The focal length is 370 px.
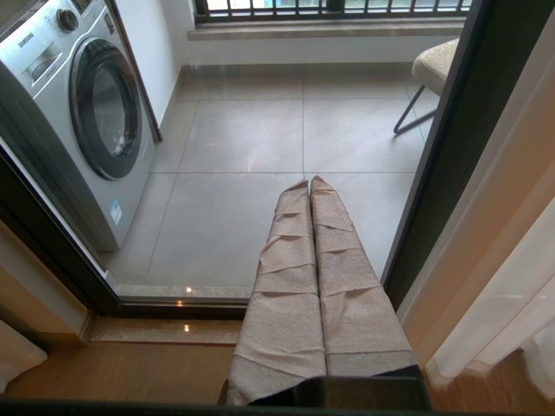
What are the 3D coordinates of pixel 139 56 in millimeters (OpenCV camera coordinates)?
(-581, -642, 1598)

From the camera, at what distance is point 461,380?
109.4 centimetres

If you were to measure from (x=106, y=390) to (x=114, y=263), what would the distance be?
1.522 ft

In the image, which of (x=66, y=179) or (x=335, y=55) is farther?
(x=335, y=55)

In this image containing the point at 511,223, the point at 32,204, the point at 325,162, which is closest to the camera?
the point at 511,223

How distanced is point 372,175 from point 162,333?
1.057 metres

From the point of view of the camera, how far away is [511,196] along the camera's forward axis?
486 millimetres

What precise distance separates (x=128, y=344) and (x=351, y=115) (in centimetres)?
143.3

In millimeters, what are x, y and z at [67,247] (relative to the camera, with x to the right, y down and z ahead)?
(-541, 102, 970)

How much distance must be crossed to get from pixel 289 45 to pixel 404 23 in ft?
1.974

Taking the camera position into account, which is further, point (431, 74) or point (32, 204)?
point (431, 74)

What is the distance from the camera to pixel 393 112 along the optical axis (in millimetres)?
1911

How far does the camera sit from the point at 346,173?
167.0 cm

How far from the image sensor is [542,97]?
39.0 cm

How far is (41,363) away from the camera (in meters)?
1.191

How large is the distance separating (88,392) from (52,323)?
239 mm

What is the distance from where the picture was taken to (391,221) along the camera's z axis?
4.865 ft

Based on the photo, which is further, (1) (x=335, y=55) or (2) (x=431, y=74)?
(1) (x=335, y=55)

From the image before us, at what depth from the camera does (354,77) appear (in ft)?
6.933

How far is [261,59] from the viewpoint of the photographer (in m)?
2.117

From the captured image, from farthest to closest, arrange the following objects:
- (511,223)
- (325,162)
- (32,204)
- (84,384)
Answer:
(325,162)
(84,384)
(32,204)
(511,223)

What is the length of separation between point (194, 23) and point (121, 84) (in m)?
0.827

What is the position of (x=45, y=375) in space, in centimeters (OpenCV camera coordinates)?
(-72.7, 52.9, 117.6)
